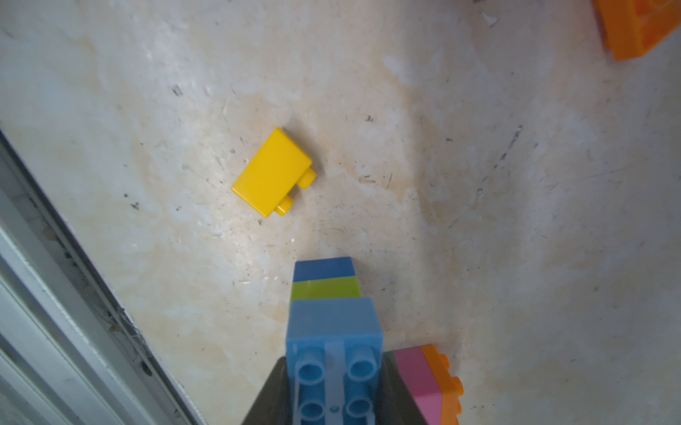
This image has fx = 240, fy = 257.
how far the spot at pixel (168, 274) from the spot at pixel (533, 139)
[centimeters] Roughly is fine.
Looks like 20 cm.

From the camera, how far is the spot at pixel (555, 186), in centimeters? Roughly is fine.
Roughly 13 cm.

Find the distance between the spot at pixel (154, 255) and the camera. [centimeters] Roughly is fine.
That's 12 cm.

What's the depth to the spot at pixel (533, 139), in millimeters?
Its depth is about 117 mm.

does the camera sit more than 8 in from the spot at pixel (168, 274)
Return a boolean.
False

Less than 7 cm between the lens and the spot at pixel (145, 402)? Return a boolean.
False

